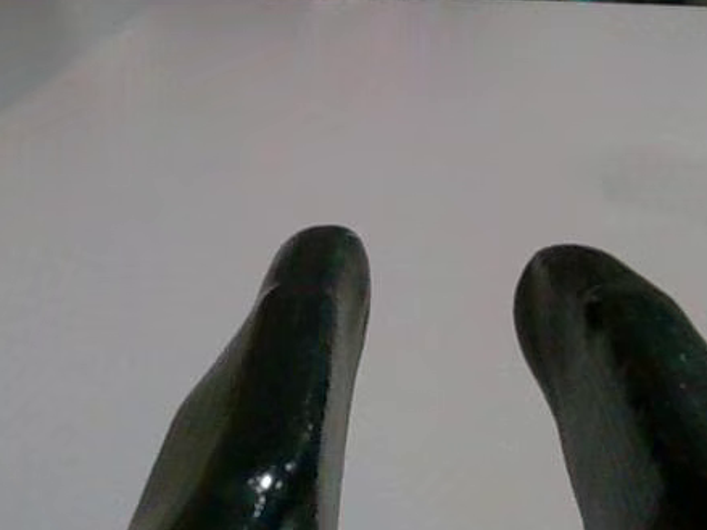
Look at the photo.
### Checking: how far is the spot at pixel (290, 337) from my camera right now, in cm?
6.9 cm.

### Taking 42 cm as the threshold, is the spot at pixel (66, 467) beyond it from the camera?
No.

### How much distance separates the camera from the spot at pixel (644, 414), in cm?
6.4 cm.

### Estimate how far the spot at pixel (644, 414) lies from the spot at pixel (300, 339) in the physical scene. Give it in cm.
3.5 cm.

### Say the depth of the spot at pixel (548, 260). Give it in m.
0.093 m.

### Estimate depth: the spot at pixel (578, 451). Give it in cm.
8.2 cm.

